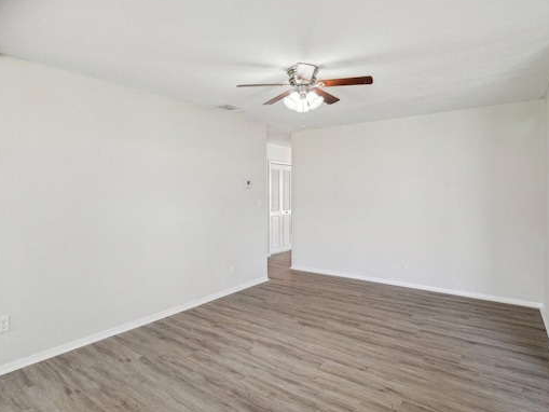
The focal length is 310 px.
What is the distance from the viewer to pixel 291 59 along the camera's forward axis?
8.50 feet

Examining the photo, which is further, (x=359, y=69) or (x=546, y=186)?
(x=546, y=186)

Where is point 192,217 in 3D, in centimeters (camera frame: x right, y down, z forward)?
(-105, 14, 395)

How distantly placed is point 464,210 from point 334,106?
7.62ft

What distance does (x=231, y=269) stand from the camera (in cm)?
456

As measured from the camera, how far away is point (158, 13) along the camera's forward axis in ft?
6.08

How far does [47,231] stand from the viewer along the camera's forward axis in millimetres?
2638

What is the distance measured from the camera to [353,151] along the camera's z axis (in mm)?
5344

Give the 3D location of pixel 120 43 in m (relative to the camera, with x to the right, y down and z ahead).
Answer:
(-1.15, -1.21, 2.24)

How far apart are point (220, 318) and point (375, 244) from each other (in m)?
2.84

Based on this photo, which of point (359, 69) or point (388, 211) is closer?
point (359, 69)

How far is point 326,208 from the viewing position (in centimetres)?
565

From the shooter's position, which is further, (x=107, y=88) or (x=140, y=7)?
(x=107, y=88)

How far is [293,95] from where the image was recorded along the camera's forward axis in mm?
2777

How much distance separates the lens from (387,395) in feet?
7.72

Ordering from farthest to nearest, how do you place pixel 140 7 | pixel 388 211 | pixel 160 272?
pixel 388 211, pixel 160 272, pixel 140 7

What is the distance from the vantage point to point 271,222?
24.2 feet

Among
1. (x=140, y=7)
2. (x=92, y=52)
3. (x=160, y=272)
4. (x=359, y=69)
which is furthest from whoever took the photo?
(x=160, y=272)

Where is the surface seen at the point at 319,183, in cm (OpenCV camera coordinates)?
(80, -40, 570)

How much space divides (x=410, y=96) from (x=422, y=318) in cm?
258

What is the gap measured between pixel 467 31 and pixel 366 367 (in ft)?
8.68

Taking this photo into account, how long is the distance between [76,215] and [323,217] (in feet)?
13.0

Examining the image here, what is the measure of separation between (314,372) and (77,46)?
10.4 feet
